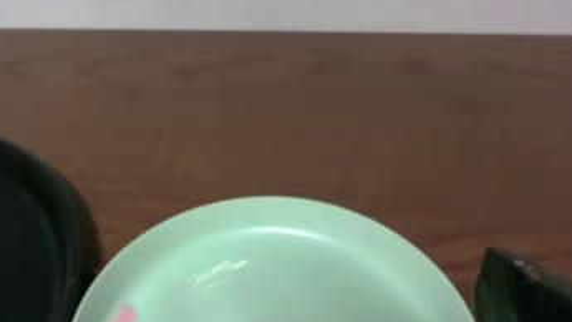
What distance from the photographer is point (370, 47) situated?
58.2 centimetres

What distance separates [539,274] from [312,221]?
0.788 ft

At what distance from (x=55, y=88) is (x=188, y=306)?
0.297 m

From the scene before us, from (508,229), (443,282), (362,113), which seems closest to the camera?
(443,282)

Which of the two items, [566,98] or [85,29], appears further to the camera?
[85,29]

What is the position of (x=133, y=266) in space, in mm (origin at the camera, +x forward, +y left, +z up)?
(298, 85, -59)

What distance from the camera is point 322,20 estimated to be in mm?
597

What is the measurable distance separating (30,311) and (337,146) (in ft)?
0.820

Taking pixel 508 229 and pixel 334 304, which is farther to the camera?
pixel 508 229

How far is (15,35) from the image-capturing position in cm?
59.2

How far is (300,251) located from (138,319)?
0.100 meters

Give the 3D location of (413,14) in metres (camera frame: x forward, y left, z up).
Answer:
(0.594, -0.135, 0.158)

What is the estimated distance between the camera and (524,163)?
0.425 meters

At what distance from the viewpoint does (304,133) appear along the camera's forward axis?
44.6 cm

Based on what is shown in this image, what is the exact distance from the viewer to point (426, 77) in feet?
1.736

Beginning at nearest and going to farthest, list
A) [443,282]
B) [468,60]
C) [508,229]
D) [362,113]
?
[443,282] < [508,229] < [362,113] < [468,60]

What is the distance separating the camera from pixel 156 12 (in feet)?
1.934

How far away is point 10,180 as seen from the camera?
36.8 cm

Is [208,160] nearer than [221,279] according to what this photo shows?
No

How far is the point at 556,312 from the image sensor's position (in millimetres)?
84

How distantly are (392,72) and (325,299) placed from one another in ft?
0.963

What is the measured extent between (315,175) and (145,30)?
0.318 meters

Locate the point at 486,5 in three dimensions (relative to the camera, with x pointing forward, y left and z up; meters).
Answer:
(0.588, -0.206, 0.163)
